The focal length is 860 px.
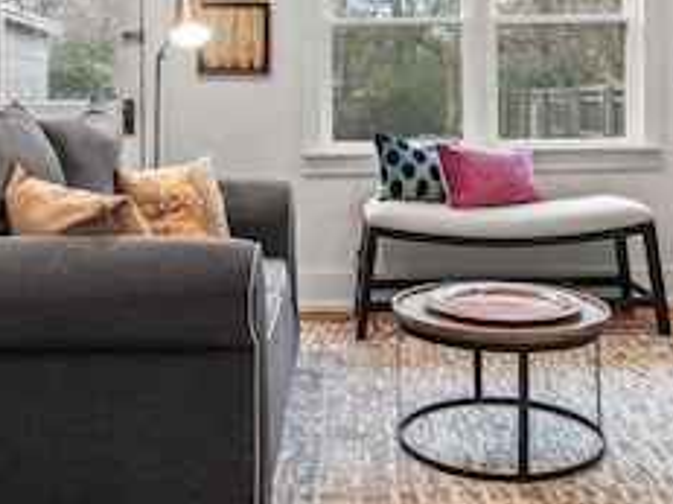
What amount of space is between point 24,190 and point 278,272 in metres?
0.86

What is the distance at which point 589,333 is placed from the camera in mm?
2311

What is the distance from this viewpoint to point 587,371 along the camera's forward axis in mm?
3368

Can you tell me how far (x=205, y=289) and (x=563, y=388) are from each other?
1.76 metres

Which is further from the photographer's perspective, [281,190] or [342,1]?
[342,1]

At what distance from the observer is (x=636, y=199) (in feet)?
14.0

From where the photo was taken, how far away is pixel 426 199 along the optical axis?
13.3 ft

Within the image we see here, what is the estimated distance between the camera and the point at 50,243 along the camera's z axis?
6.18ft

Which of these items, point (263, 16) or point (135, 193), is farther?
point (263, 16)

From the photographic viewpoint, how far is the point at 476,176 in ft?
13.0

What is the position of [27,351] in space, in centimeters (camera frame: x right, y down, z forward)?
(-66, 20, 190)

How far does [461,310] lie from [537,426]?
2.14 ft

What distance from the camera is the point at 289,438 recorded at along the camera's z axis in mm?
2745

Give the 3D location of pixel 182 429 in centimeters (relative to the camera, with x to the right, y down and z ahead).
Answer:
(-33, 36, 194)

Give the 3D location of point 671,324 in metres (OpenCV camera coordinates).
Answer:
(1.51, 0.30, 3.97)

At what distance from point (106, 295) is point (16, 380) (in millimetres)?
288

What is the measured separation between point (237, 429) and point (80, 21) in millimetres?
2908

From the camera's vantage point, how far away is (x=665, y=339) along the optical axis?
12.4ft

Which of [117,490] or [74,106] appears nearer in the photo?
[117,490]

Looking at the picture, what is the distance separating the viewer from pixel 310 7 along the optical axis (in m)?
4.16

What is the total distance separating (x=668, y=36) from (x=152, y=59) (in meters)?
2.57

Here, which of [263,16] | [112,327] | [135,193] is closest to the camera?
[112,327]

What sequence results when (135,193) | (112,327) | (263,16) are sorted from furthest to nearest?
(263,16)
(135,193)
(112,327)
